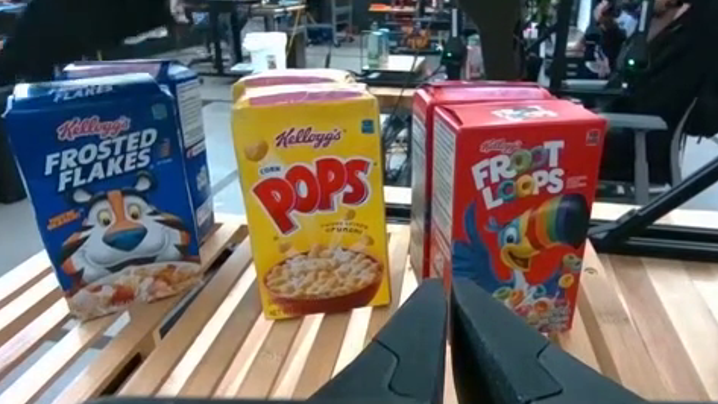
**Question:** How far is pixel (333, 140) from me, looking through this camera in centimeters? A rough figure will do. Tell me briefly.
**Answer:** Estimated at 25 centimetres.

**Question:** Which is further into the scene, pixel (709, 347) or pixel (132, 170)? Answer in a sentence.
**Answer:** Pixel (709, 347) is deeper.

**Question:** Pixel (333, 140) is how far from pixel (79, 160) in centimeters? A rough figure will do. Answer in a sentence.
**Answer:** It comes to 13 centimetres.

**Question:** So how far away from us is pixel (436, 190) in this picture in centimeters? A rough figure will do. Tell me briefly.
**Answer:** Maybe 26 centimetres.

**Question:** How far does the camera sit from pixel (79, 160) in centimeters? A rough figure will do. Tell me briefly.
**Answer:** 27 centimetres or so.

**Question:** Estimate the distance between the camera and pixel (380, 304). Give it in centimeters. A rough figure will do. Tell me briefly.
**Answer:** Estimated at 29 centimetres.

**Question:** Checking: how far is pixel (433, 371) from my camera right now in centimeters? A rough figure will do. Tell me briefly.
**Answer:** Estimated at 6 centimetres.

